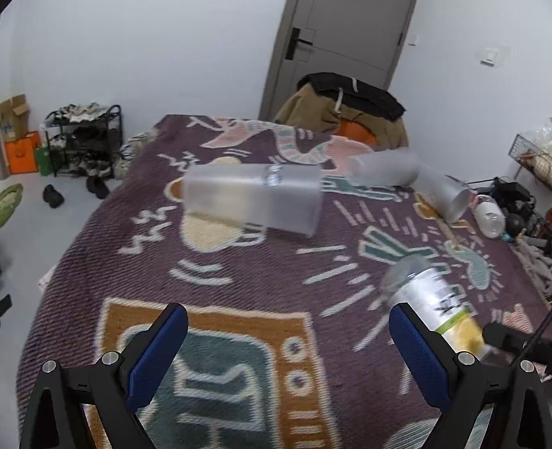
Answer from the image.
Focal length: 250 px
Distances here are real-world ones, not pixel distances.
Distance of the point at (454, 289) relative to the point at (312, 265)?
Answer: about 0.218 m
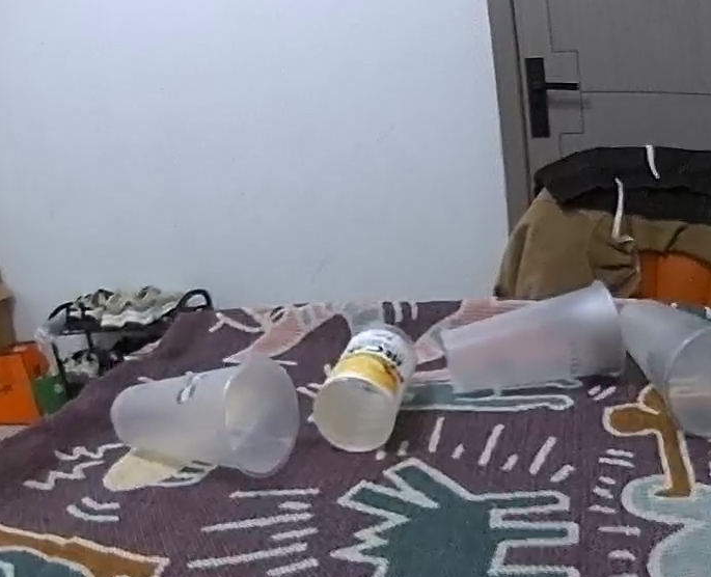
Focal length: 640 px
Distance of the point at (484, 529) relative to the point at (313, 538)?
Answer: about 0.107 m
